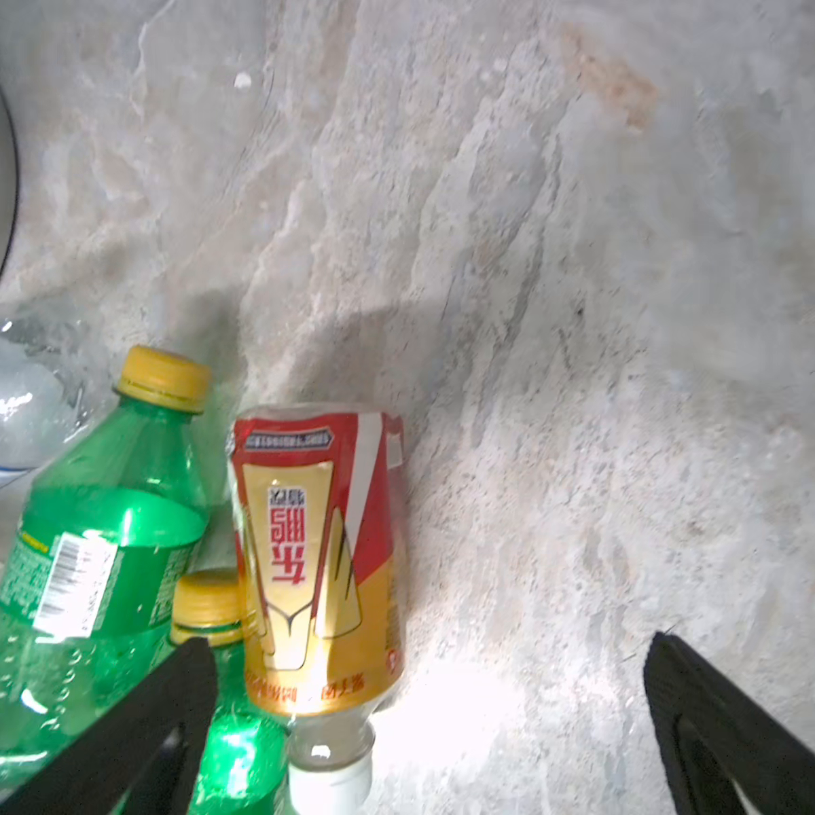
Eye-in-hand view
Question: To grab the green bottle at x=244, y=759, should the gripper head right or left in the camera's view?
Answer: Left.

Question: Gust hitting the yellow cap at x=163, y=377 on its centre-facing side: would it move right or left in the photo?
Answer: Left.

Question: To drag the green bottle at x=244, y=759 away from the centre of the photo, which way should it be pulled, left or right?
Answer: Left.

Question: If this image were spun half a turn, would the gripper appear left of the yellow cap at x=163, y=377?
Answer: Yes.

